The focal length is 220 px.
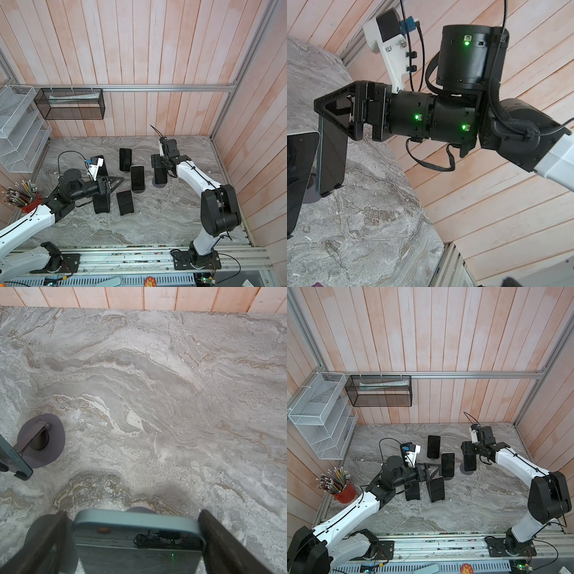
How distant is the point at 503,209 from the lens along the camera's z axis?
2.277 feet

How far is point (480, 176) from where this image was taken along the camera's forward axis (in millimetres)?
698

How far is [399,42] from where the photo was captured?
26.9cm

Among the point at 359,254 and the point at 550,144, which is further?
the point at 359,254

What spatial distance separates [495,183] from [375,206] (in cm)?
37.7

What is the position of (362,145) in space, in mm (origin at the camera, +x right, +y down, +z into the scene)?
(-188, 6, 577)

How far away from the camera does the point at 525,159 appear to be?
27.0cm

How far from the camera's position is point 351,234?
385mm

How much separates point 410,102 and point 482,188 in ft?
1.647

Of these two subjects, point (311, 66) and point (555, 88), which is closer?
point (311, 66)

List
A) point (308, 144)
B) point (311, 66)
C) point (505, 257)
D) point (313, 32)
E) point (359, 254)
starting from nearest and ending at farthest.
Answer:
point (308, 144)
point (359, 254)
point (311, 66)
point (313, 32)
point (505, 257)

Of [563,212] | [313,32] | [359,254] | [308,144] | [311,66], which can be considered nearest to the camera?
[308,144]

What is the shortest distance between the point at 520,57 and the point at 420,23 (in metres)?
0.300

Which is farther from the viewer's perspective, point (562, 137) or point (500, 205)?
point (500, 205)

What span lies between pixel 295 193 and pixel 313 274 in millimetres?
145

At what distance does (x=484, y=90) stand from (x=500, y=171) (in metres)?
0.471

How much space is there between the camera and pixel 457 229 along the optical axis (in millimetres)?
733

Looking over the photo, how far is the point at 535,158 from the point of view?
27.1 centimetres

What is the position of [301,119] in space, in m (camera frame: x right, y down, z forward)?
(-0.271, -0.047, 0.425)

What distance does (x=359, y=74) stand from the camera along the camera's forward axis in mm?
742

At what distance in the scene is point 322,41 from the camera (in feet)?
2.106

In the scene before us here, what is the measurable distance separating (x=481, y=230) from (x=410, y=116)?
1.855 feet

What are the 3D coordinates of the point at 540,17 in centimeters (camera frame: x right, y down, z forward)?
(26.5, -28.8, 63.1)
